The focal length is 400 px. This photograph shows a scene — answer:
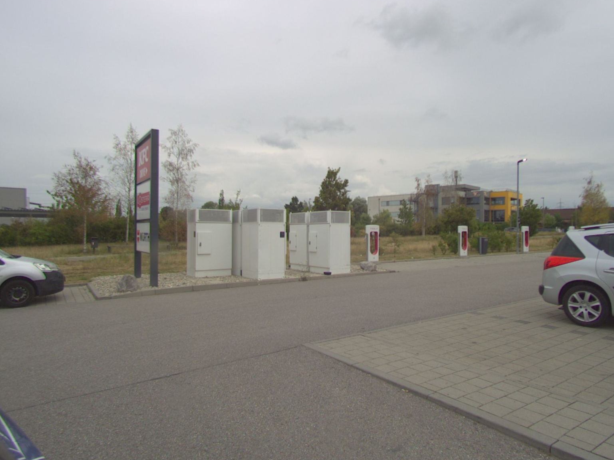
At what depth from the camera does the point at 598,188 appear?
56.1m

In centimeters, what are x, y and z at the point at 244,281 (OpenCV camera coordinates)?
(-199, 160, 1289)

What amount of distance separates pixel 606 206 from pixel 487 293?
61.2 meters

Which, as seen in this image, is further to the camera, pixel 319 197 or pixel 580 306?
pixel 319 197

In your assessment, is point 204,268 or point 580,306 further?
point 204,268

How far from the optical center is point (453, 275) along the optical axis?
47.8ft

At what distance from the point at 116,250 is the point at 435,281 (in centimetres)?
2530

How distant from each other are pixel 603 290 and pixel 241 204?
40.0 m

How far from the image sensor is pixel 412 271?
17067mm

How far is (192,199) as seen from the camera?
32.0 metres

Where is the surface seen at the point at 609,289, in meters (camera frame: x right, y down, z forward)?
(4.26, 0.81, 5.48)

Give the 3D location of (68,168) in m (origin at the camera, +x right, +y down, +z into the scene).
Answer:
(-15.58, -3.88, 26.52)

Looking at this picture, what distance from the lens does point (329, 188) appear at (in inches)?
1118

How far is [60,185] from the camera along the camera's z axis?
25.6 meters

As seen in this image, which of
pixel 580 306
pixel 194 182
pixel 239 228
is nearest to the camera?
pixel 580 306

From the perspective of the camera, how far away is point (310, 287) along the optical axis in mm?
11933

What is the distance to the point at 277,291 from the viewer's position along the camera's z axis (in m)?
11.0

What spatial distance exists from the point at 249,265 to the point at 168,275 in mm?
3688

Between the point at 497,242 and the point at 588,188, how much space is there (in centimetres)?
4354

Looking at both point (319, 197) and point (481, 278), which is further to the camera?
point (319, 197)

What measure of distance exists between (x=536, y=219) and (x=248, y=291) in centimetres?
5434

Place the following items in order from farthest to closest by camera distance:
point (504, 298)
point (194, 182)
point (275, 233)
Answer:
point (194, 182) → point (275, 233) → point (504, 298)

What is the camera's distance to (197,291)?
1130cm
